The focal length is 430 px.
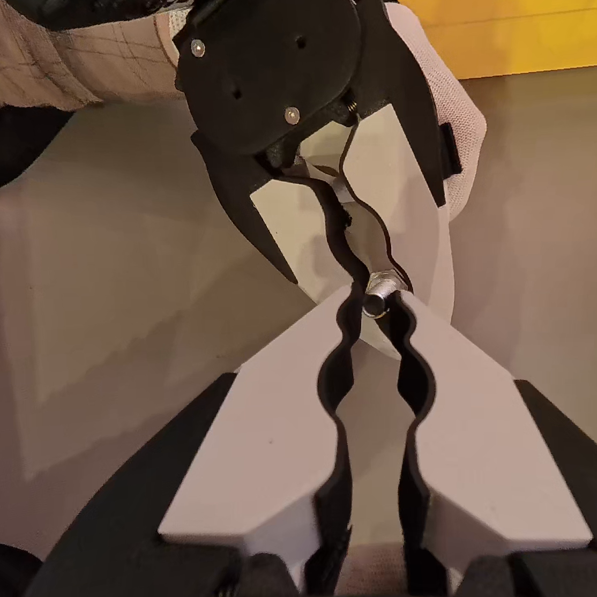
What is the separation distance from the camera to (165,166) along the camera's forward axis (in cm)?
35.7

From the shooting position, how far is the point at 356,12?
15.1cm

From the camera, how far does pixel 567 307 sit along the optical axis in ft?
0.812

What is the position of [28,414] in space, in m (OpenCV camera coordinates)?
(-0.174, 0.081, 0.318)

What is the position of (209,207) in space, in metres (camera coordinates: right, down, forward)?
(-0.059, -0.062, 0.336)

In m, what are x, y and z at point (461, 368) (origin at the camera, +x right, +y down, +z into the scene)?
(0.037, 0.016, 0.091)

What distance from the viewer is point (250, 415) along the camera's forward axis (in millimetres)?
85

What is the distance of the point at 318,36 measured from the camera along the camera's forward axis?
6.21 inches

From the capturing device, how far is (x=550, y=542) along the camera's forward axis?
54mm

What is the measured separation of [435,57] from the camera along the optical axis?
179 millimetres

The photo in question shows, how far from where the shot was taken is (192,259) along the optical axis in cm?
32.6

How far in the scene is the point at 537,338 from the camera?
0.808 ft

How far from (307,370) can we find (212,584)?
4.7cm
